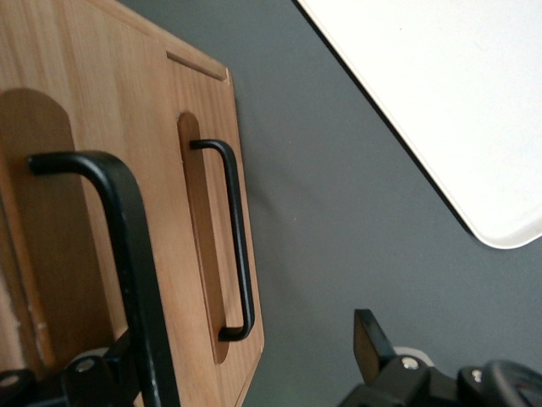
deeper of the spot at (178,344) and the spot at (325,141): The spot at (325,141).
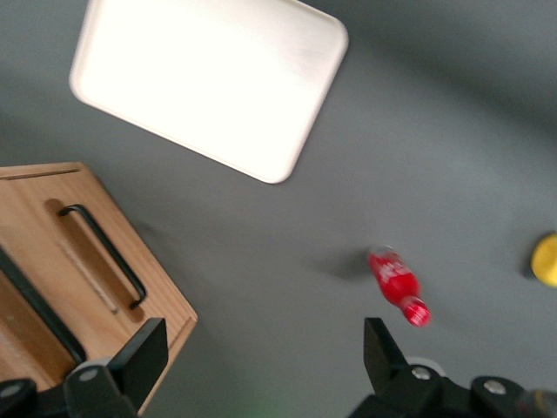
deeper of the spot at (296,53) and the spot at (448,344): The spot at (448,344).
